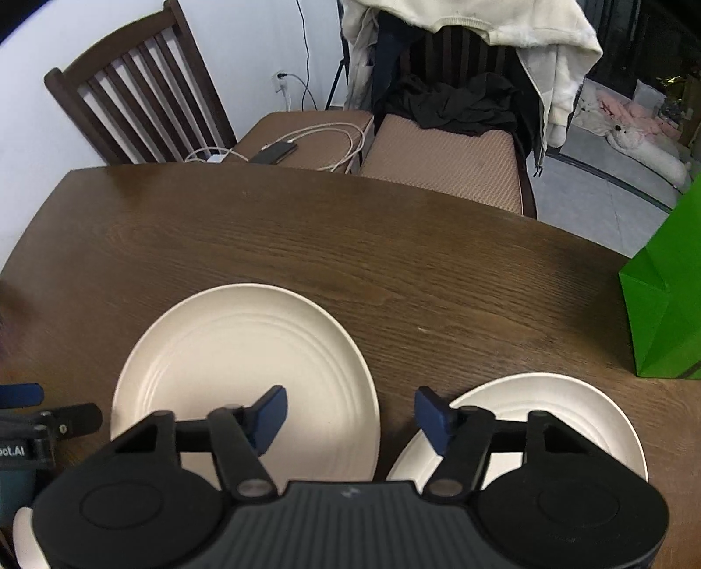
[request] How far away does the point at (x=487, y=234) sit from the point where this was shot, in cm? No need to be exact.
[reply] 27 centimeters
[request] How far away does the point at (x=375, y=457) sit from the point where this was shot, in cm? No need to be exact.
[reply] 17 centimeters
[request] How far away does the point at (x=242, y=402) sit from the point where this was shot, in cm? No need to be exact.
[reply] 21 centimeters
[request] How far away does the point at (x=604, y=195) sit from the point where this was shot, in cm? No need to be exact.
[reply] 126 centimeters
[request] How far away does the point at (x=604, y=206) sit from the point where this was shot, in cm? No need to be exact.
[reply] 123 centimeters
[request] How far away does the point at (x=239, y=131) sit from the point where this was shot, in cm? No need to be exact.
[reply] 99 centimeters
